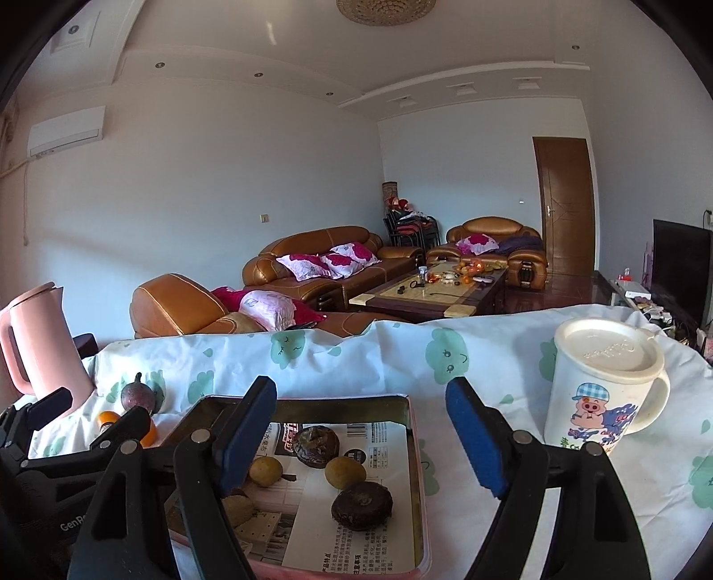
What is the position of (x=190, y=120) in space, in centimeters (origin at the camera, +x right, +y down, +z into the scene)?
(-166.5, -182.9, 182.7)

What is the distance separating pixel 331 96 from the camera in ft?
10.000

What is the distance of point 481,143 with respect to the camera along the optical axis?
3.367 meters

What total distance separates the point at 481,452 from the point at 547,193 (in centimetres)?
443.4

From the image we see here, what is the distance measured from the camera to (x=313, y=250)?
2927mm

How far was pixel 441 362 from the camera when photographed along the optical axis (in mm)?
258

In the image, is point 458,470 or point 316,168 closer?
point 458,470

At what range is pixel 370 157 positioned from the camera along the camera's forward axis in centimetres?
407.9

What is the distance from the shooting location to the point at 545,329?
0.836 feet

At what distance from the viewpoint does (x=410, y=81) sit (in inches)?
106.96

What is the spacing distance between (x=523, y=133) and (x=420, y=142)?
1.720 metres

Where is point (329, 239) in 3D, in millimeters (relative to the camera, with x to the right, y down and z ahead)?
(-360, -808, 3180)

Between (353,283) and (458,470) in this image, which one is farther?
(353,283)

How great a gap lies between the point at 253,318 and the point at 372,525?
4.238ft

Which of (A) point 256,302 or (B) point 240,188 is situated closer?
(A) point 256,302

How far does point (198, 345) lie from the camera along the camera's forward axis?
314 millimetres

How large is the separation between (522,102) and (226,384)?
4814 millimetres

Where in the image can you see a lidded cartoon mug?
(602, 393)
